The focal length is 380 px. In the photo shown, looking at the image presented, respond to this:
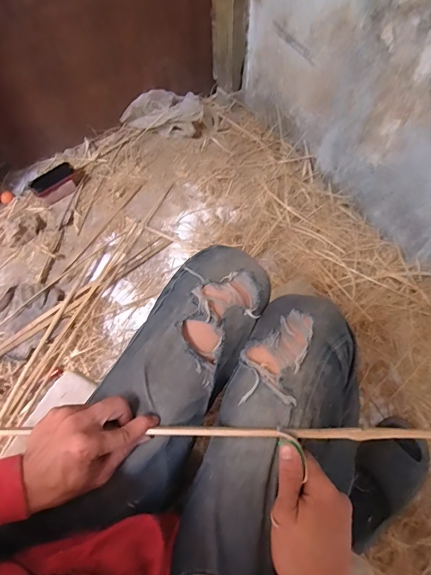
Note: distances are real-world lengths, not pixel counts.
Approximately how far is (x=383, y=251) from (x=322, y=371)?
66.2 centimetres

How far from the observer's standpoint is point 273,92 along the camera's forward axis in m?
1.159

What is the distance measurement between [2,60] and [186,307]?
3.163ft

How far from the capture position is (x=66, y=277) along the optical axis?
1006 millimetres

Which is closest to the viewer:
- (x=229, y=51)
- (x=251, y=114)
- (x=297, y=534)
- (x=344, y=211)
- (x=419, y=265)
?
(x=297, y=534)

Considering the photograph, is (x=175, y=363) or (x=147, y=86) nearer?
(x=175, y=363)

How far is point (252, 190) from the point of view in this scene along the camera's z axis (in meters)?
1.108

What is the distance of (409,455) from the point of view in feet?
2.391

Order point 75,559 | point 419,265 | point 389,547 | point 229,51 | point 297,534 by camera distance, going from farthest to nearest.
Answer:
1. point 229,51
2. point 419,265
3. point 389,547
4. point 75,559
5. point 297,534

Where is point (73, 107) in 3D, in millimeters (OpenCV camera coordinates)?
(-429, -547, 1146)

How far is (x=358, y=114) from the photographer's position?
35.38 inches

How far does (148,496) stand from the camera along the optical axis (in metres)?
0.443

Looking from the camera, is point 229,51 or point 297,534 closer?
point 297,534

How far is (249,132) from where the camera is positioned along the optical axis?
1.241m

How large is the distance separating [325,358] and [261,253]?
2.013 ft

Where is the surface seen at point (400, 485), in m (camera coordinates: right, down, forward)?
(0.344, 0.368, 0.709)

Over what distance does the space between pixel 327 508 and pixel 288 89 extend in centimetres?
108.0

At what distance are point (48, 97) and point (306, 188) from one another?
79.3 cm

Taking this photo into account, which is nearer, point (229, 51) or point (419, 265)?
point (419, 265)

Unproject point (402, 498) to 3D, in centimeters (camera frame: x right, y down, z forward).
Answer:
(34.8, 39.3, 70.8)

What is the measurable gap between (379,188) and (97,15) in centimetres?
87.1

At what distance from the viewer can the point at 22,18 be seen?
0.919 metres

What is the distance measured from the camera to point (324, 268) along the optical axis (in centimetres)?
96.3
